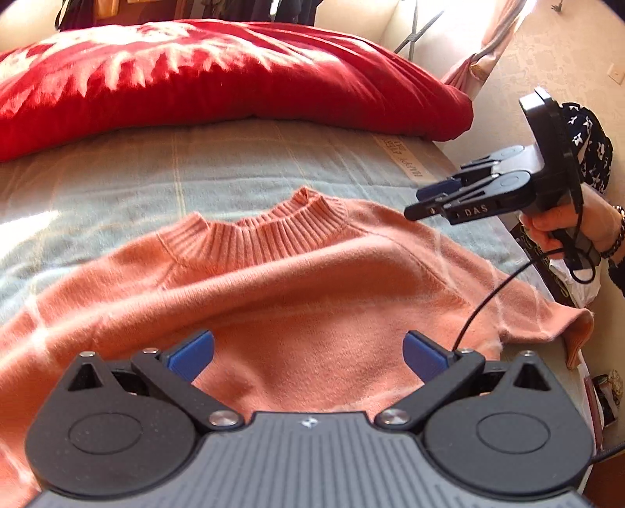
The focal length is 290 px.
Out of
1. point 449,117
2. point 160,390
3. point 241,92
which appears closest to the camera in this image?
point 160,390

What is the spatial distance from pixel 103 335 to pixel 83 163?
0.237m

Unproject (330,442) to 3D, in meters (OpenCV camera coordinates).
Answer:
(0.004, 0.036, 0.051)

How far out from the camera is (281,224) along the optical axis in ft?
0.854

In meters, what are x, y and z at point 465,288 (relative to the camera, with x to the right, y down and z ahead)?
(0.177, 0.029, 0.298)

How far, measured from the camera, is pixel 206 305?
183mm

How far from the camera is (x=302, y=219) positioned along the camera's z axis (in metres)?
0.277

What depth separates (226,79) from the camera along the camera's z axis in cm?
31.5

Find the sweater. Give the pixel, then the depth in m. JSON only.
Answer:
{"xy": [297, 297], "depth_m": 0.219}

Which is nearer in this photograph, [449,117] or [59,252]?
[59,252]

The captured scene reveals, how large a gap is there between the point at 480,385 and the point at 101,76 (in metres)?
0.448

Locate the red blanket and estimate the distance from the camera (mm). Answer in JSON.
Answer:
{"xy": [219, 78], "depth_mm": 309}

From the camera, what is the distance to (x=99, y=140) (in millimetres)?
280

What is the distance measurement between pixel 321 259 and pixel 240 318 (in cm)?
7.7

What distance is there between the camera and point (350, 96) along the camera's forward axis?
42.0 cm

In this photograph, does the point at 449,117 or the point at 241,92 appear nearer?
the point at 241,92

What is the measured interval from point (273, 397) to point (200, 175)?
241 millimetres

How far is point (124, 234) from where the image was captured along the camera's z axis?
0.222 meters

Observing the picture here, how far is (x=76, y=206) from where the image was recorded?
0.219 m
